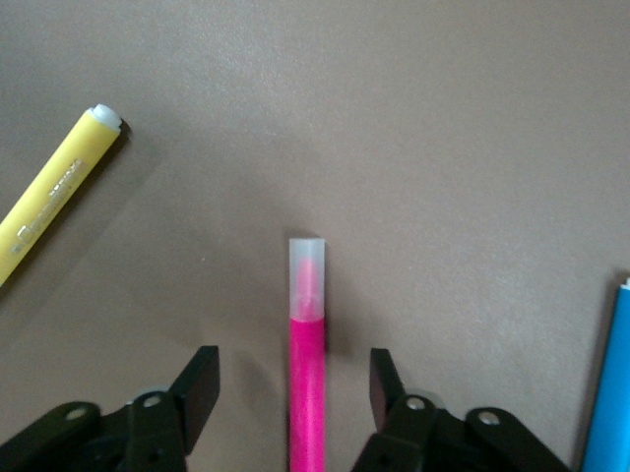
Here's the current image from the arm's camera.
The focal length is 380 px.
| sensor-to-pink marker seen at 306,379 distance | 16.3cm |
| lateral gap from the gripper to the pink marker seen at 306,379 | 0.6cm to the right |
| gripper line to the pink marker seen at 306,379, vertical (wrist cam) | 0.3cm up |
